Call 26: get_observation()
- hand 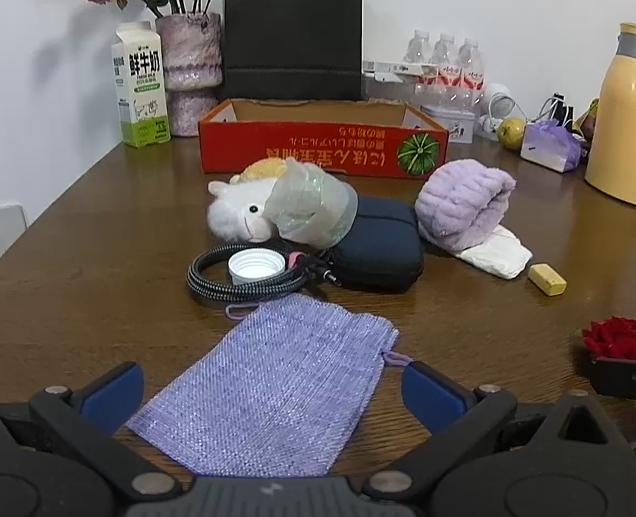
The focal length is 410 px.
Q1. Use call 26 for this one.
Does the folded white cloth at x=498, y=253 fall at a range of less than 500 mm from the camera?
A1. Yes

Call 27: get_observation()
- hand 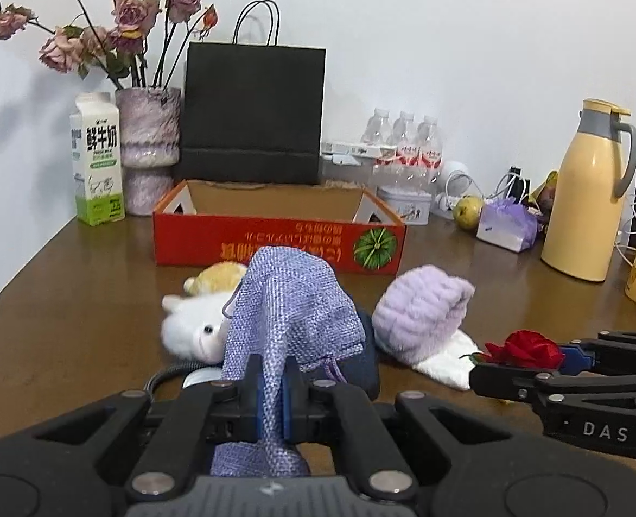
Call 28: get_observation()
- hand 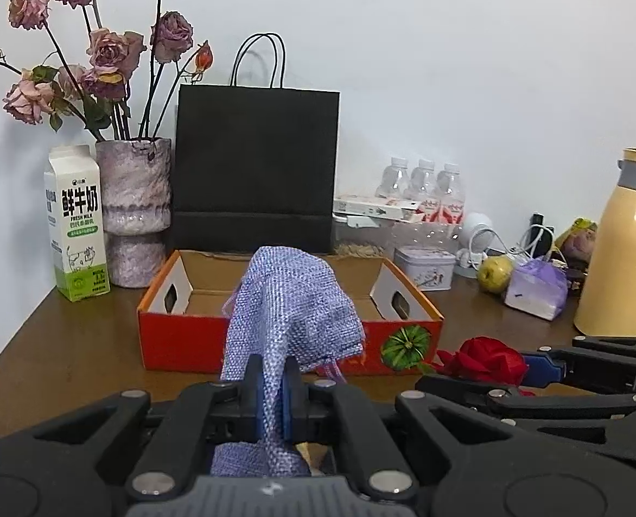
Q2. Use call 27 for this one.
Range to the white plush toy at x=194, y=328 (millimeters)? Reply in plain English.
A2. About 288 mm from the camera.

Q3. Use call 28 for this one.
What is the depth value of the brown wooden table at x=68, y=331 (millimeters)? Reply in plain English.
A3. Estimated at 447 mm.

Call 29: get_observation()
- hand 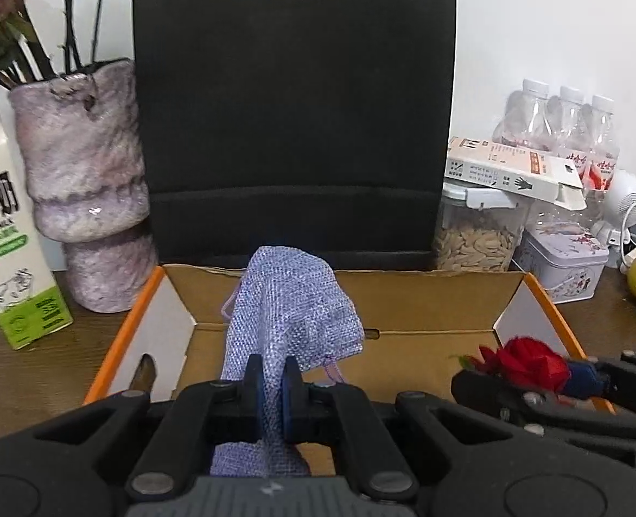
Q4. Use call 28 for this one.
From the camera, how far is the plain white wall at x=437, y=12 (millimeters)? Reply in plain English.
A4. The plain white wall at x=437, y=12 sits about 701 mm away.

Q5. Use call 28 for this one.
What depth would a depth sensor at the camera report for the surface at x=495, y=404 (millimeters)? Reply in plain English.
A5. The depth is 141 mm.

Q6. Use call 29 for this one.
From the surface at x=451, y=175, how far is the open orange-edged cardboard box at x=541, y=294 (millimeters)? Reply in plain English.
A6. Somewhere around 135 mm.

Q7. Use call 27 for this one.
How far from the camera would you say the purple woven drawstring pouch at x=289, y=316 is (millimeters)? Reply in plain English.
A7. 157 mm, roughly.

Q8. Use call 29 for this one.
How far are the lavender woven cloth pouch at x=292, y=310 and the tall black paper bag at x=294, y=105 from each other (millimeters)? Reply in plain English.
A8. It comes to 193 mm.

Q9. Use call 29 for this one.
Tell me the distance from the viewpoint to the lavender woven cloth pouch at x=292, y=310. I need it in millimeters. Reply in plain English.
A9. The lavender woven cloth pouch at x=292, y=310 sits about 161 mm away.

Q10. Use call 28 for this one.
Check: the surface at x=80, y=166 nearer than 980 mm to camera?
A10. Yes

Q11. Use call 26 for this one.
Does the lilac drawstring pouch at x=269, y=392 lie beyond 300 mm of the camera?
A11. No

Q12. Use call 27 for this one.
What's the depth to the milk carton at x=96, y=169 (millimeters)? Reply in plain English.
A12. It's about 606 mm away.

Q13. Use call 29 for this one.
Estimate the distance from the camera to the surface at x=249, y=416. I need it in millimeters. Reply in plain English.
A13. It's roughly 92 mm from the lens.

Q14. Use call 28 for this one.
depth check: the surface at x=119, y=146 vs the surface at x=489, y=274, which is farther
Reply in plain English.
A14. The farther one is the surface at x=489, y=274.

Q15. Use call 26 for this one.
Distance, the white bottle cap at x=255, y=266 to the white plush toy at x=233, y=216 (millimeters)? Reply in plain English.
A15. Roughly 46 mm.

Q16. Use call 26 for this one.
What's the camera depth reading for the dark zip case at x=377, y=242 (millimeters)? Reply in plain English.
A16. I'd estimate 298 mm.

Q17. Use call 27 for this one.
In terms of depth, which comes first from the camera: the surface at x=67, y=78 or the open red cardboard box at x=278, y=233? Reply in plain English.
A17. the open red cardboard box at x=278, y=233

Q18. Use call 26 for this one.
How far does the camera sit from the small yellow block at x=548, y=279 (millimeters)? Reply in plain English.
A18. About 300 mm from the camera.

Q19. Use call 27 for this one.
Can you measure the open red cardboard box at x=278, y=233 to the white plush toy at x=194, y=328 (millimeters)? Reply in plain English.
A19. Around 230 mm, point to point.

